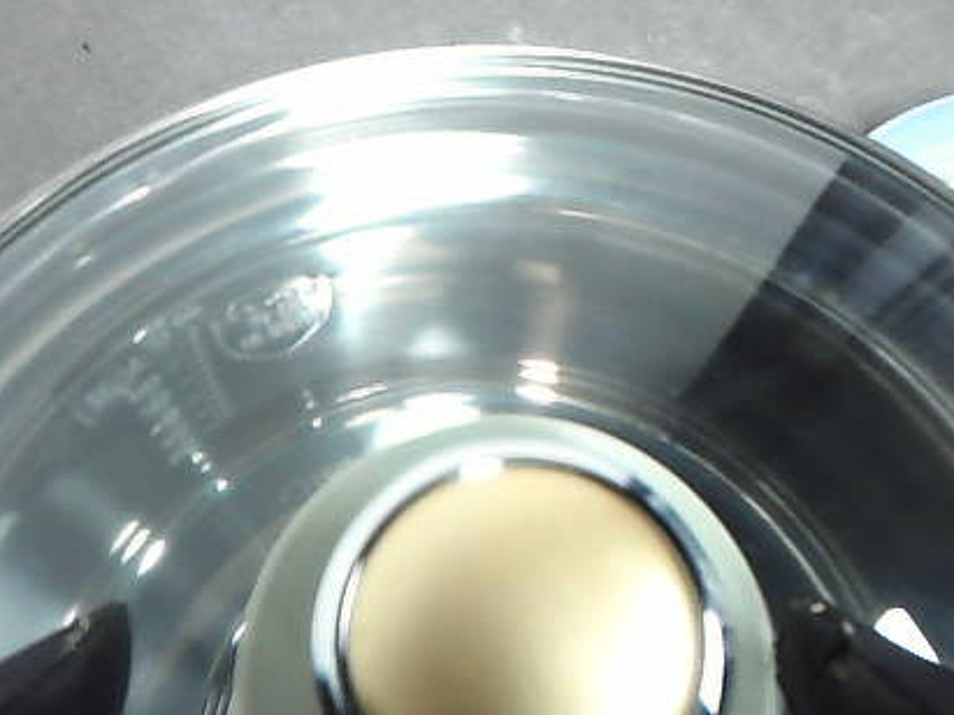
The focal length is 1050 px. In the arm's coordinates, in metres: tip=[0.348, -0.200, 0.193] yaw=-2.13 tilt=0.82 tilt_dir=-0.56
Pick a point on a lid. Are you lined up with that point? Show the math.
Lid: pixel (616, 342)
Where the gripper would land, going straight down: (460, 632)
Error right in the picture ≈ 0.031 m
Error up in the picture ≈ 0.073 m
Picture right, in the arm's axes = (cos(yaw), sin(yaw)) = (cos(-2.13), sin(-2.13)) = (-0.531, -0.848)
Picture up, in the arm's axes = (-sin(yaw), cos(yaw)) = (0.848, -0.531)
Move = error right * picture right + error up * picture up = 0.031 * (-0.531, -0.848) + 0.073 * (0.848, -0.531) = (0.045, -0.065) m
Goal = tip + move = (0.348, -0.200) + (0.045, -0.065) = (0.393, -0.265) m
Length of the move = sqrt(0.045^2 + (-0.065)^2) = 0.079 m
Lined up (within 0.02 m)? 0.079 >= 0.02, so no
